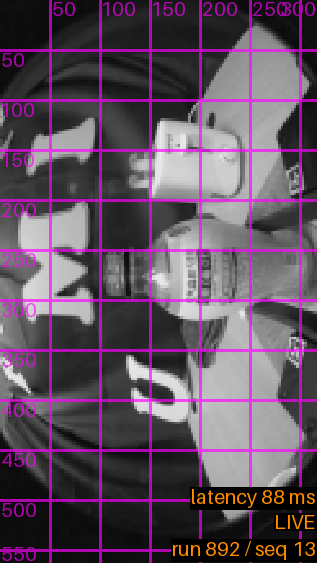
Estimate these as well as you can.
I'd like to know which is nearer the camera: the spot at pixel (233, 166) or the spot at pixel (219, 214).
the spot at pixel (233, 166)

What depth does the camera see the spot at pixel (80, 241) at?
It's roughly 48.8 centimeters from the lens.

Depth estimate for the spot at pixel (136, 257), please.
The spot at pixel (136, 257) sits about 11.4 centimeters away.

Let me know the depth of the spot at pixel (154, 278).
Approximately 10.8 centimeters.

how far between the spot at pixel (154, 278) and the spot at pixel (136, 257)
Roughly 2.0 centimeters.

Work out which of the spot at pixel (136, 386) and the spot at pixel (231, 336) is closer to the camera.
That would be the spot at pixel (231, 336).

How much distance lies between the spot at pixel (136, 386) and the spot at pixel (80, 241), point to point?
It comes to 64.4 centimeters.

